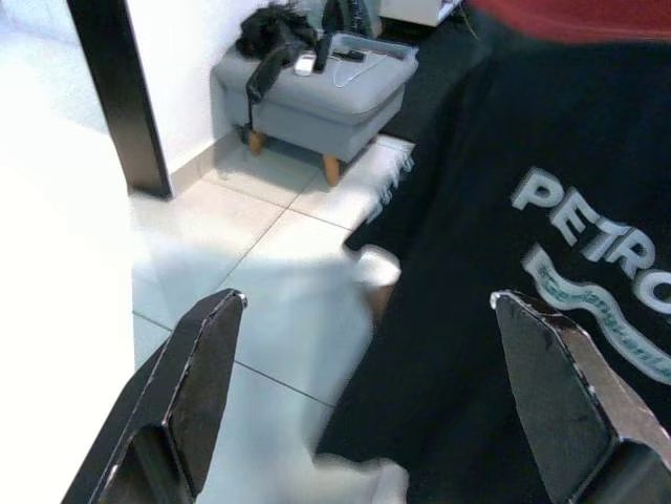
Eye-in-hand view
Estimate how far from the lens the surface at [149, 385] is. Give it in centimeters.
About 7.3cm
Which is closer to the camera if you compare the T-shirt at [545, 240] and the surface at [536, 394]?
The surface at [536, 394]
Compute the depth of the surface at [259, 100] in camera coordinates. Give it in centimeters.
About 123.5cm
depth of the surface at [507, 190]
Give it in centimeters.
About 34.2cm
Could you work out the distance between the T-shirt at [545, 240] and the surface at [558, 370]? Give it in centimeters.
About 27.8cm
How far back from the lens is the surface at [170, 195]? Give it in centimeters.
About 130.0cm
